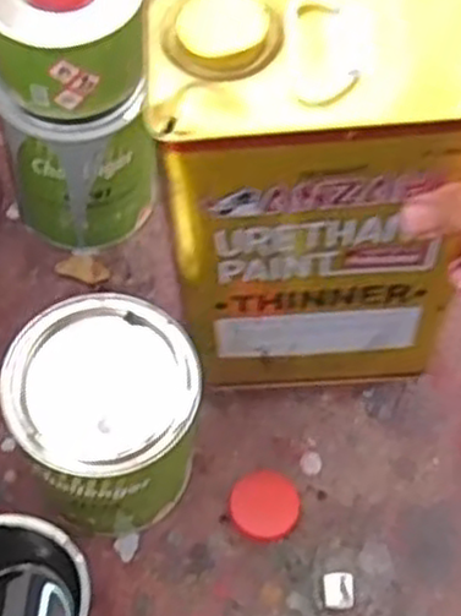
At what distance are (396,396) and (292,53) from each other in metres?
0.297

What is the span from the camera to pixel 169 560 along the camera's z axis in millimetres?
563

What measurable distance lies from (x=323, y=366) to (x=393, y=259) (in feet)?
0.396

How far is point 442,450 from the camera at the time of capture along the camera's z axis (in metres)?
0.616

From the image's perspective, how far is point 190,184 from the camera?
419 millimetres

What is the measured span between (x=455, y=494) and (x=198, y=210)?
294 millimetres

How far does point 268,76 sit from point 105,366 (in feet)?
0.597

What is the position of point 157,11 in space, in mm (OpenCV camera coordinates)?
(-37, -145, 442)

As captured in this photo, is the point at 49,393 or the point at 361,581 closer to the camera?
the point at 49,393

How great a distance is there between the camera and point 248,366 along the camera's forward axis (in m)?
0.574

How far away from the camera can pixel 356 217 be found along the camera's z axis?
1.459 ft

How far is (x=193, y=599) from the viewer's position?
552mm

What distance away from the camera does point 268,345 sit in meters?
0.549

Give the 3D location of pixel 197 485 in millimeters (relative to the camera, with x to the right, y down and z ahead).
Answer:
(-22, 120, 585)

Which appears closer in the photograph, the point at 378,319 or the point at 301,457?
the point at 378,319

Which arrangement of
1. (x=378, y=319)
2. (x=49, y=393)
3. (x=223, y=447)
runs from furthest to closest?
(x=223, y=447) > (x=378, y=319) > (x=49, y=393)

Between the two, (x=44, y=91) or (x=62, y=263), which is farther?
(x=62, y=263)

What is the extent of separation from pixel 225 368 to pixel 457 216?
20.4 centimetres

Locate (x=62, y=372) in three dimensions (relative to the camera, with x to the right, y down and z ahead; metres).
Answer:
(-0.094, 0.037, 0.484)

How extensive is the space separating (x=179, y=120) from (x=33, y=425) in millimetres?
183

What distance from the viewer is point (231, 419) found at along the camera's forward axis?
24.36 inches

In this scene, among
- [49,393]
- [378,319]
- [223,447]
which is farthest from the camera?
[223,447]

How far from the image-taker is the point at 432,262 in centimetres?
48.0
